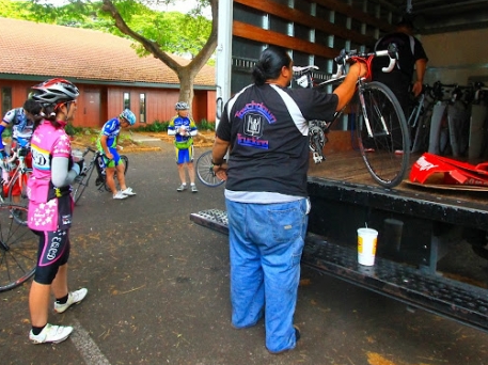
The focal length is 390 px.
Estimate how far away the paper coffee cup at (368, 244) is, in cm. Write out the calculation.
Opposite edges: (367, 227), (367, 266)
Actual size ≈ 25.5 cm
Size in pixels = 266 - 227 = 39 px
Depth = focal length × actual size / size in pixels = 390 × 25.5 / 39 = 255.0 cm
